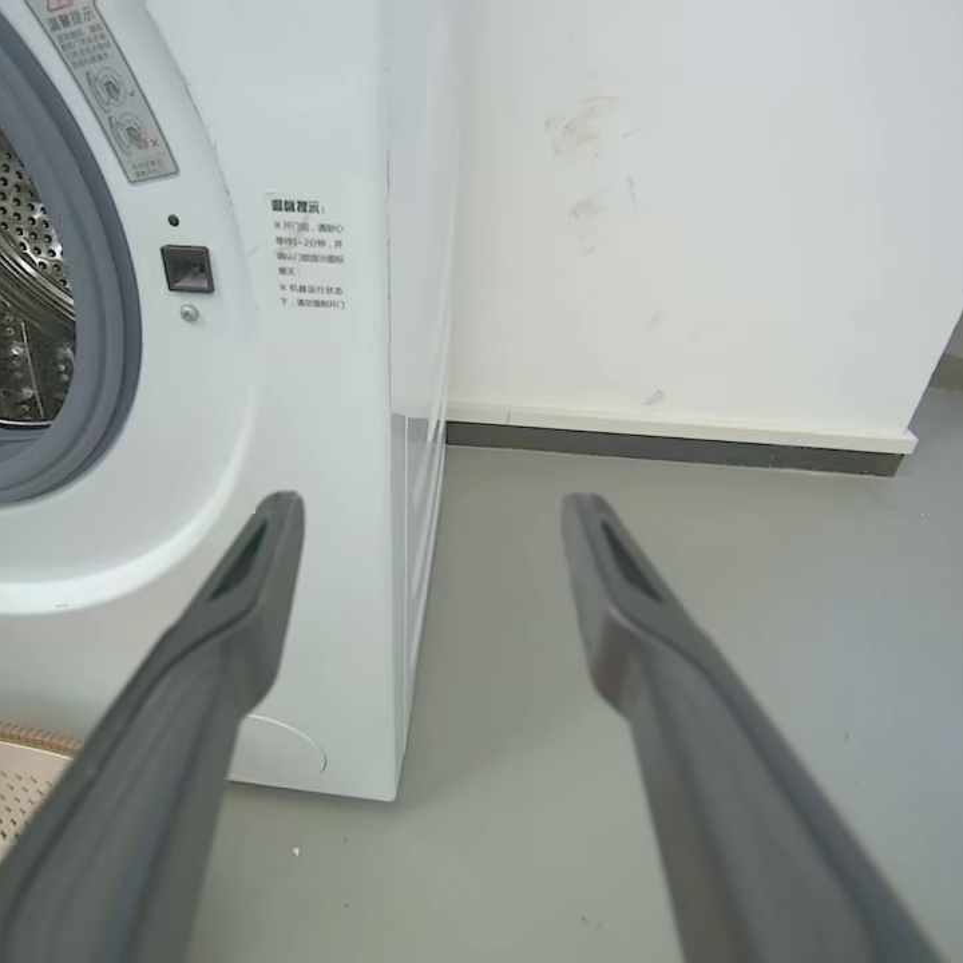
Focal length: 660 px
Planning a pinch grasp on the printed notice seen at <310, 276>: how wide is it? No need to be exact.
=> About 32 mm.
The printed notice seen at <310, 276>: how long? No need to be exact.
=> About 47 mm.
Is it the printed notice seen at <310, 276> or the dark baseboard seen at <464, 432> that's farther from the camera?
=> The dark baseboard.
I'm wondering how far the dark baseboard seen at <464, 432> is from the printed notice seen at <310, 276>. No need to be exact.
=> About 759 mm.
